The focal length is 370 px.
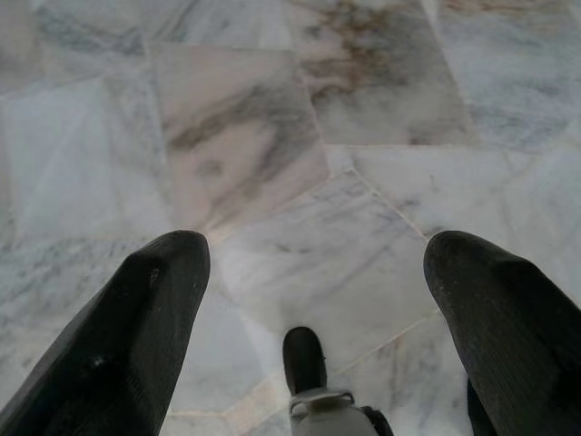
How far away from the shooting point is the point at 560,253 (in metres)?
0.72

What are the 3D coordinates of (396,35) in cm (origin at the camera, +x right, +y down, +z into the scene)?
(23.9, -42.5, 86.0)

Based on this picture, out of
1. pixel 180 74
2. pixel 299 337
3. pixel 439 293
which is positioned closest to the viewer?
pixel 439 293

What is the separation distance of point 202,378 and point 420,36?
87.0 cm

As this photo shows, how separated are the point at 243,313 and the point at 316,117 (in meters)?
0.43

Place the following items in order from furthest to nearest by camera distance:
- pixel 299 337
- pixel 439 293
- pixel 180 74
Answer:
pixel 180 74 → pixel 299 337 → pixel 439 293

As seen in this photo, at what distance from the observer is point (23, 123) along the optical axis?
80.6 cm

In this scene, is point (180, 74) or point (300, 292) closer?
point (300, 292)

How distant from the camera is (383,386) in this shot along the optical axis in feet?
2.13

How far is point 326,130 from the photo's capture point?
0.78 m

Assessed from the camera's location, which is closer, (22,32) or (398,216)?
(398,216)

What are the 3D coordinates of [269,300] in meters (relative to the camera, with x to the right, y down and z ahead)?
(-0.046, 0.153, 0.688)

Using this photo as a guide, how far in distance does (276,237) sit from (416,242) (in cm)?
27.1

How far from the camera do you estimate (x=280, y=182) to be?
2.432ft

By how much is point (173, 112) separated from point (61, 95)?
26.9 centimetres

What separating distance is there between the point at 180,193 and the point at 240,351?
325 mm

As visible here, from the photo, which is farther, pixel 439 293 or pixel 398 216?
pixel 398 216

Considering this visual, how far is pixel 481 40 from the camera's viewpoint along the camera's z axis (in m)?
0.86

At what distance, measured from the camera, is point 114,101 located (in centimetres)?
80.5

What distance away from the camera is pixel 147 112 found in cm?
79.1

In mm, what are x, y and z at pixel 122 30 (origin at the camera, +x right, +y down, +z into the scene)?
(-402, -438, 860)

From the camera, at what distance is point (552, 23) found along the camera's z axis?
0.88 meters

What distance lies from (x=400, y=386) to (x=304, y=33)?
2.519 feet
